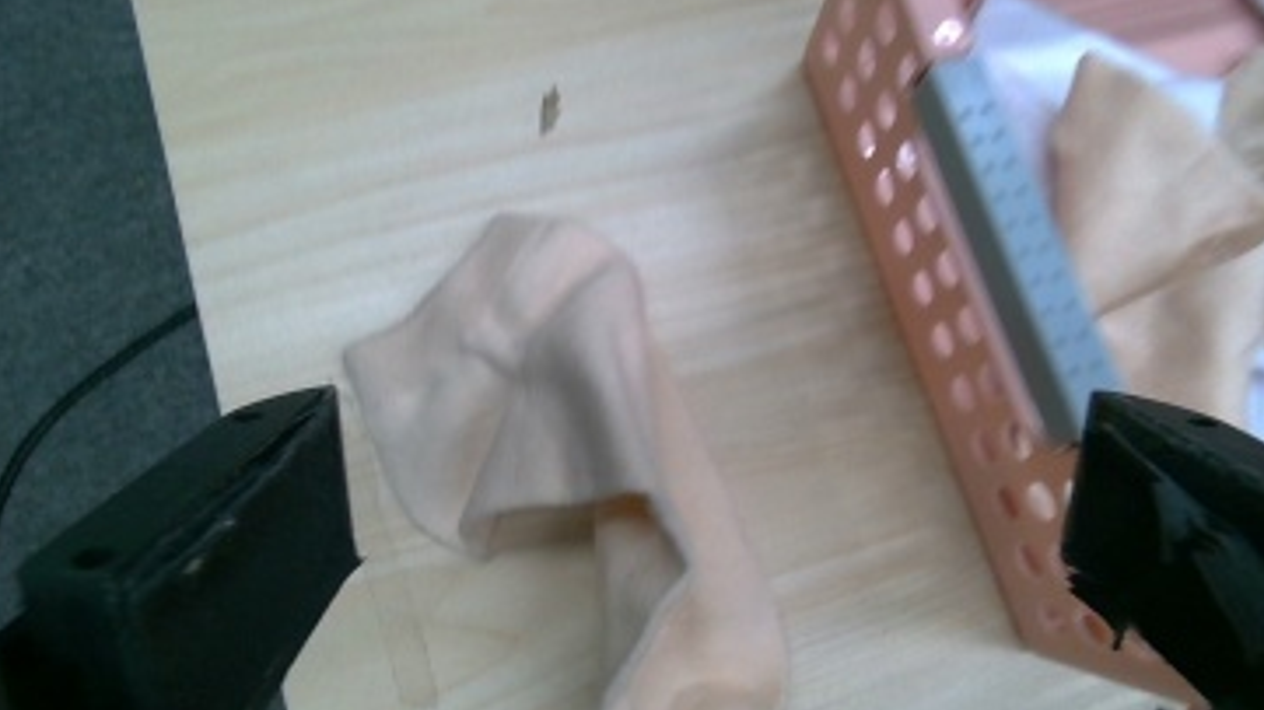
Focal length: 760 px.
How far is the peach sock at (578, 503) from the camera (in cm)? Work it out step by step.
Physical span ≈ 7.0 cm
Endpoints: (464, 552), (702, 451)
Span in the image = sqrt((702 - 464)^2 + (552 - 451)^2) = 259 px
Depth = focal length * physical span / span in the image = 760 * 7.0 / 259 = 20.5 cm
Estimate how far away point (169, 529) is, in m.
0.062
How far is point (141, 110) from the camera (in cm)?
87.6
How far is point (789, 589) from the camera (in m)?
0.208
